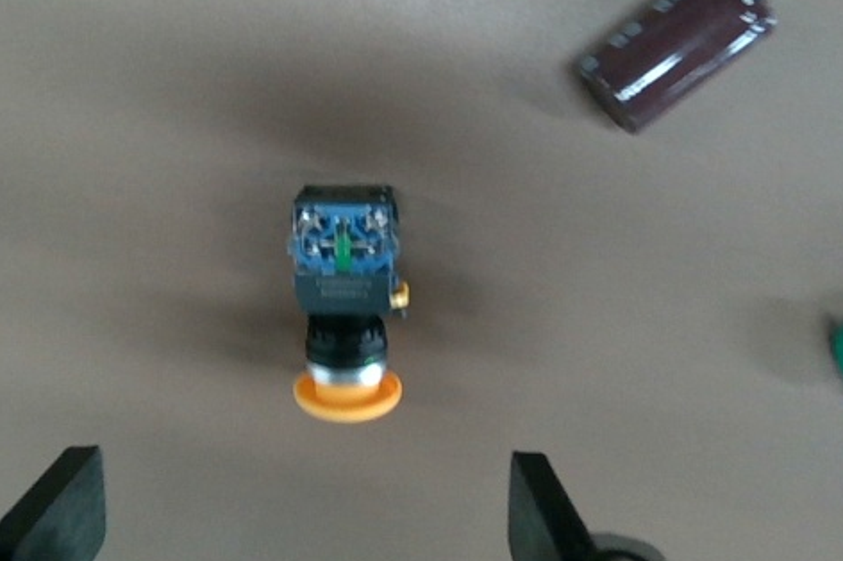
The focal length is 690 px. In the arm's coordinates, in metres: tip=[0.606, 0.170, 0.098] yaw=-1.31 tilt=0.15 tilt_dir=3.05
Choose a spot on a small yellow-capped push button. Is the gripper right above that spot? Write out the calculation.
Small yellow-capped push button: pixel (343, 404)
Spot straight below the gripper: (335, 335)
Gap right in the picture ≈ 0.002 m
Gap up in the picture ≈ -0.026 m
Picture right, in the arm's axes = (cos(yaw), sin(yaw)) = (cos(-1.31), sin(-1.31)) = (0.258, -0.966)
Picture up, in the arm's axes = (-sin(yaw), cos(yaw)) = (0.966, 0.258)
Move = gap right × picture right + gap up × picture up = 0.002 × (0.258, -0.966) + (-0.026) × (0.966, 0.258) = (-0.025, -0.009) m
Goal = tip + move = (0.606, 0.170) + (-0.025, -0.009) = (0.581, 0.161) m
Length of the move = √((-0.025)² + (-0.009)²) = 0.027 m
Lined up (within 0.02 m)? 0.027 ≥ 0.02, so no
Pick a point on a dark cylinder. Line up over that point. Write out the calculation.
Dark cylinder: pixel (713, 15)
Spot straight below the gripper: (335, 335)
Gap right in the picture ≈ 0.114 m
Gap up in the picture ≈ 0.104 m
Picture right, in the arm's axes = (cos(yaw), sin(yaw)) = (cos(-1.31), sin(-1.31)) = (0.258, -0.966)
Picture up, in the arm's axes = (-sin(yaw), cos(yaw)) = (0.966, 0.258)
Move = gap right × picture right + gap up × picture up = 0.114 × (0.258, -0.966) + 0.104 × (0.966, 0.258) = (0.130, -0.083) m
Goal = tip + move = (0.606, 0.170) + (0.130, -0.083) = (0.736, 0.087) m
Length of the move = √(0.130² + (-0.083)²) = 0.154 m
Lined up to begin with (within 0.02 m)? 0.154 ≥ 0.02, so no
